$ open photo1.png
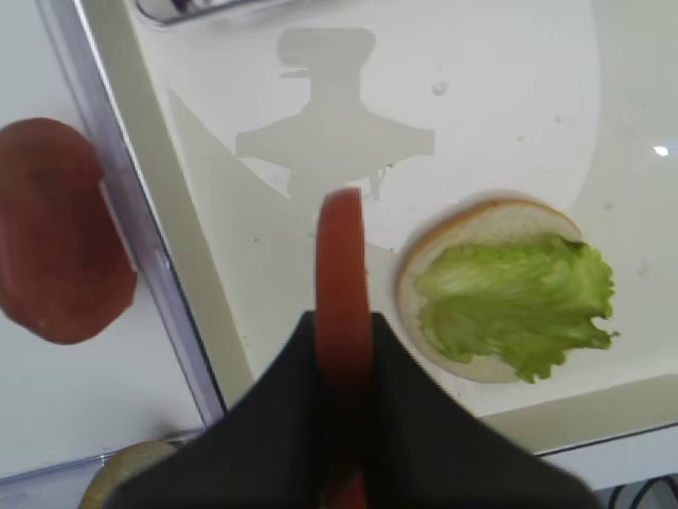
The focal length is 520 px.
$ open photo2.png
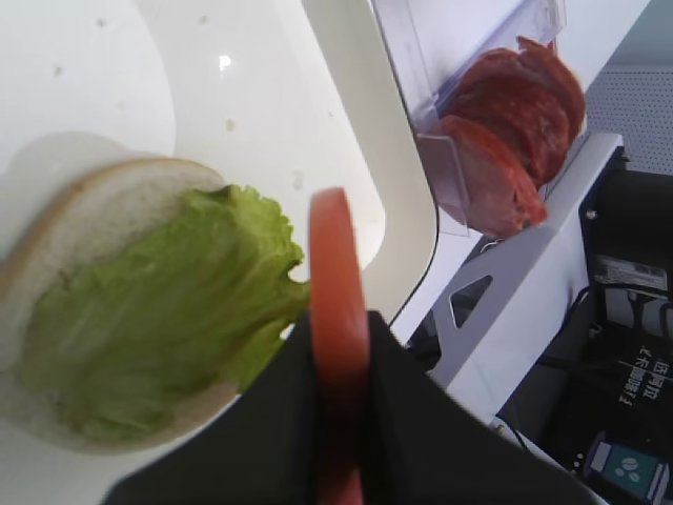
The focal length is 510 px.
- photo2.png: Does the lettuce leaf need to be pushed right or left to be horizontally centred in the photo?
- Right
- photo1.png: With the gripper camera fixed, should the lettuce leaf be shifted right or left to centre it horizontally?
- Left
